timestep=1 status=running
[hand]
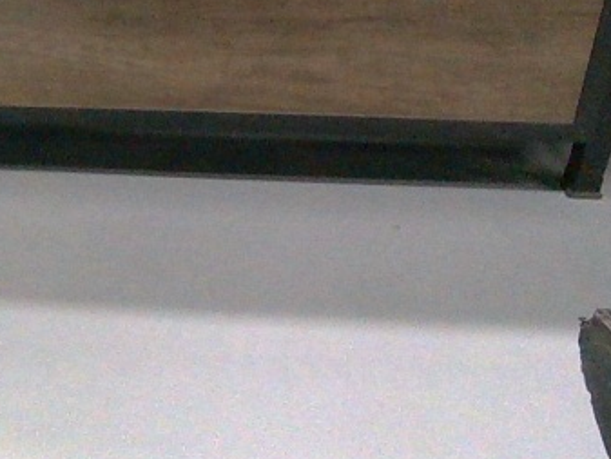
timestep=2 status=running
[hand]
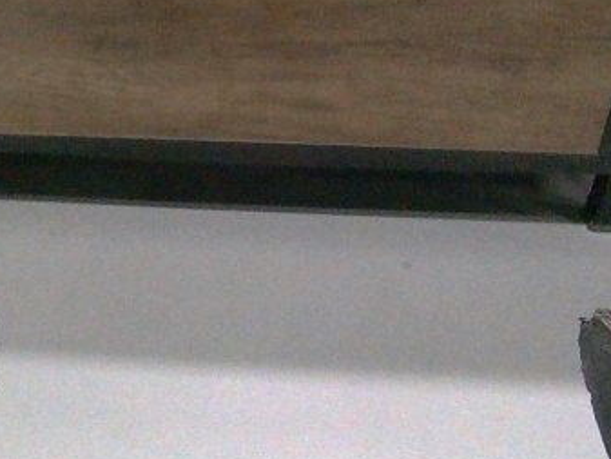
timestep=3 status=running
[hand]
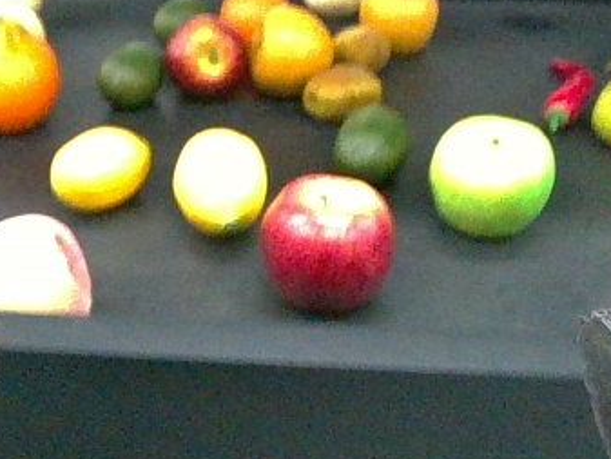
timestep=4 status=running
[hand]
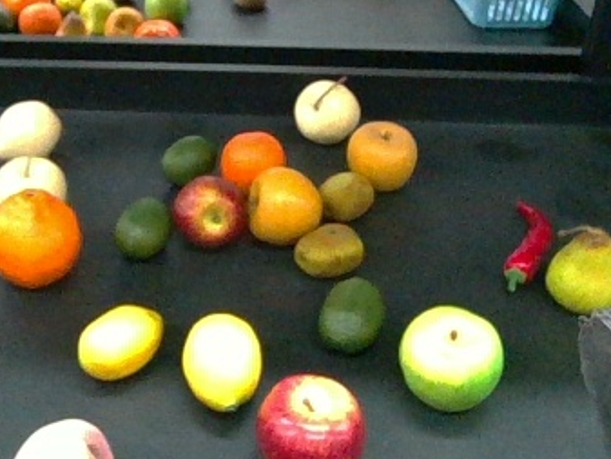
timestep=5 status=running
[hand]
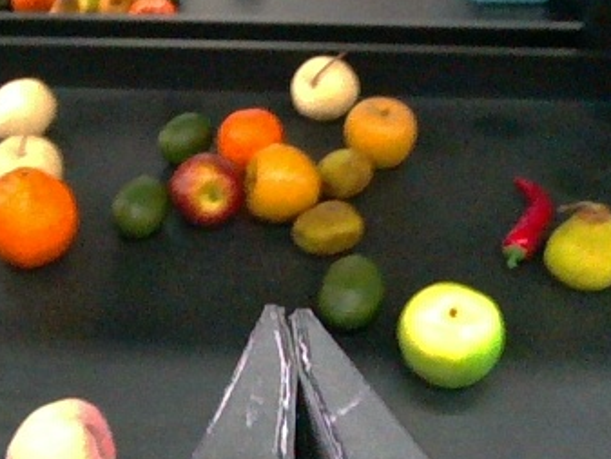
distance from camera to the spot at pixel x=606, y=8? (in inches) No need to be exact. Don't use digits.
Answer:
Forty-one inches.
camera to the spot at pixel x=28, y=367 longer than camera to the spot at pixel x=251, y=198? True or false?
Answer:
False.
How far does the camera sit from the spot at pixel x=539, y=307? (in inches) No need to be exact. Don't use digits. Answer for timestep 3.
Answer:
Nineteen inches.
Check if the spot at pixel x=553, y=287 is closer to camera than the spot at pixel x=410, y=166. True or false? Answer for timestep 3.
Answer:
True.
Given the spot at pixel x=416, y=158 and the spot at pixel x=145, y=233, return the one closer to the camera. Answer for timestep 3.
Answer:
The spot at pixel x=145, y=233.
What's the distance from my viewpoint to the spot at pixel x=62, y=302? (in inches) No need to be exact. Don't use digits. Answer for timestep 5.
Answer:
Twenty-seven inches.
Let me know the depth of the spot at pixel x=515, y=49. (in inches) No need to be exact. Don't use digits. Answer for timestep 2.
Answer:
Thirty-six inches.
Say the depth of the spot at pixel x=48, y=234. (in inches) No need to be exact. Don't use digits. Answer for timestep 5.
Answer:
Twenty-seven inches.
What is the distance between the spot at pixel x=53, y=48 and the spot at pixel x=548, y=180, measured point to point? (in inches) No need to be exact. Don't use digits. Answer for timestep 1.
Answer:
Thirty-one inches.
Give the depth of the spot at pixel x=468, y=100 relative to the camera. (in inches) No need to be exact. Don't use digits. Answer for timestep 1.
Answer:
Forty inches.
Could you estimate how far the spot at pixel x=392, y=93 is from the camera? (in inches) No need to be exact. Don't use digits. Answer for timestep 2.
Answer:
Thirty-seven inches.
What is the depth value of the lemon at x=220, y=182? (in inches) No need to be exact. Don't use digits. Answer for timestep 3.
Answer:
Twenty inches.
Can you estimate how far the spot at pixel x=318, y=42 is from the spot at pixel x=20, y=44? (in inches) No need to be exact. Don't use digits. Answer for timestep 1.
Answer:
Sixteen inches.
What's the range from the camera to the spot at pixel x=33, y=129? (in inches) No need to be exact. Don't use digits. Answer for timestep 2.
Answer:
Thirty-eight inches.
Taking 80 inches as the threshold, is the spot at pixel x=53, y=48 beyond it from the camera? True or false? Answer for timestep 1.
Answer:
False.
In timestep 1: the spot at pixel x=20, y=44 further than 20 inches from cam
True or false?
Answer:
True.
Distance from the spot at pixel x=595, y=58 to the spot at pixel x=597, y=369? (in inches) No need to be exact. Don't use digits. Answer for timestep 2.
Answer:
Thirty-six inches.
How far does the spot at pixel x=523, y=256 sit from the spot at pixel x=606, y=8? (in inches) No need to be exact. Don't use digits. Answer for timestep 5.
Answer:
Nineteen inches.
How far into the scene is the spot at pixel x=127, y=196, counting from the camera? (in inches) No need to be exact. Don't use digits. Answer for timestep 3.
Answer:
Twenty-one inches.
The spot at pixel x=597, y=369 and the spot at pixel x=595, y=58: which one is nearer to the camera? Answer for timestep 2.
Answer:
The spot at pixel x=597, y=369.
